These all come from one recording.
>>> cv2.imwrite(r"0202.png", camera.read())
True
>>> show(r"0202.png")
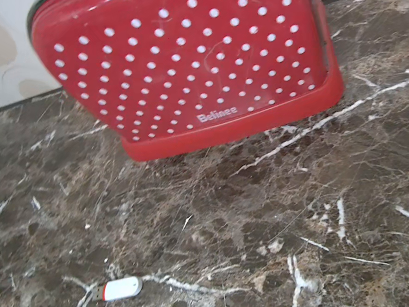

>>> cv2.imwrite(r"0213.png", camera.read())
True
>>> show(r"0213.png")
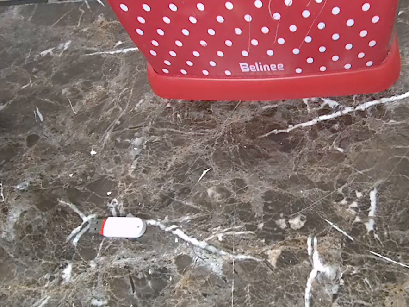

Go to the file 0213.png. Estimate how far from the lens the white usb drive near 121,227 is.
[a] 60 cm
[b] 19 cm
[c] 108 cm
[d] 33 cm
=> [d] 33 cm
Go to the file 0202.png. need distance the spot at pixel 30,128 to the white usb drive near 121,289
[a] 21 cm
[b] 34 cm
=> [b] 34 cm
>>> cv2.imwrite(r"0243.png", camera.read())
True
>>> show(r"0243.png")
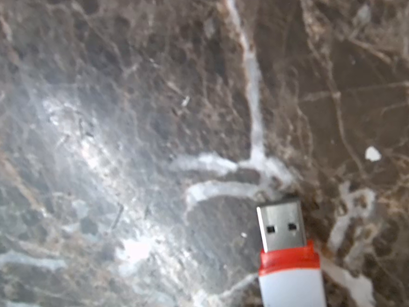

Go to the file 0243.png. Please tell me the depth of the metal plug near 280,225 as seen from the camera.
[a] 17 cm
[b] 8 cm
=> [b] 8 cm
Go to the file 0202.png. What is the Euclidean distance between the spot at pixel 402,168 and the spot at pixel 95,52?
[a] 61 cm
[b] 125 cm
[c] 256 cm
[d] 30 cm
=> [d] 30 cm
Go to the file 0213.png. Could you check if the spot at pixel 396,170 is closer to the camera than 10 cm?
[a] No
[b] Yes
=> [a] No
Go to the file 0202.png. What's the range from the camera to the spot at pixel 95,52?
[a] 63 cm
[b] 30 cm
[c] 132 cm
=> [b] 30 cm
